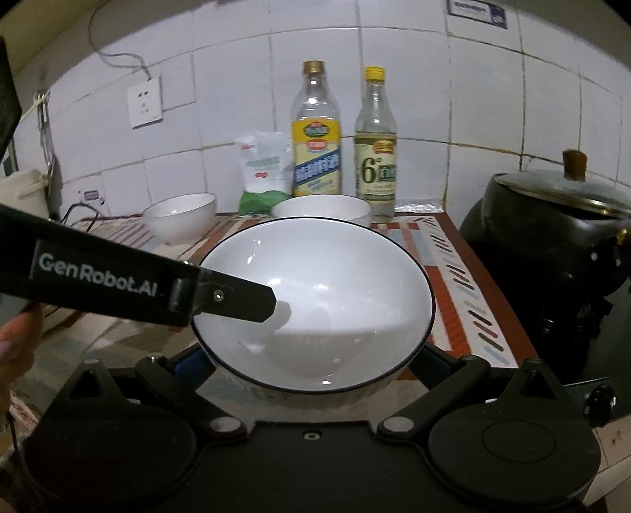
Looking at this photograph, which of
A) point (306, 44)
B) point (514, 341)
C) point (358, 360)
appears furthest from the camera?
point (306, 44)

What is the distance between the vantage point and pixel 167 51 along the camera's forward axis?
395 mm

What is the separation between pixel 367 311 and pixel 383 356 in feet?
0.12

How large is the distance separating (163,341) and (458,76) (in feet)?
1.83

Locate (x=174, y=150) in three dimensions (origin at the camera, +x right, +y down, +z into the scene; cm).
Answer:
(-27.3, -24.5, 50.3)

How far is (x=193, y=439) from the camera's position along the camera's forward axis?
0.05m

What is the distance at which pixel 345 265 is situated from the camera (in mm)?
173

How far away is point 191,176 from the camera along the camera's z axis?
0.53 m

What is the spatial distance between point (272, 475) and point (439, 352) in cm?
7.9

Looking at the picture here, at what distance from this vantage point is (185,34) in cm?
37.7

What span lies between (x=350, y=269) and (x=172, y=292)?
11.4cm

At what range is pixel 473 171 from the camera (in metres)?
0.44

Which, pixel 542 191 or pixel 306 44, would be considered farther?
pixel 306 44

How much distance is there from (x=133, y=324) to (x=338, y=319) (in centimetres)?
21.3

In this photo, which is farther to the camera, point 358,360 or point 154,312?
point 358,360

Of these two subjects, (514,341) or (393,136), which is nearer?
(514,341)

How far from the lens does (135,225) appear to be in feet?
1.72

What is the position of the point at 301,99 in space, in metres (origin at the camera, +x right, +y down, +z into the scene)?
(-0.016, -0.267, 0.395)

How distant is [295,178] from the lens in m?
0.44

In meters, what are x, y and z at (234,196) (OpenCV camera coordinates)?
(-0.150, -0.149, 0.539)

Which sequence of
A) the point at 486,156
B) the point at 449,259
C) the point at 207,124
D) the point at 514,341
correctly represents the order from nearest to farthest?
the point at 514,341 → the point at 449,259 → the point at 486,156 → the point at 207,124

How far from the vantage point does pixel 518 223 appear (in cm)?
27.7

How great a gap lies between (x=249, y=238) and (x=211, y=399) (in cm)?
11.1
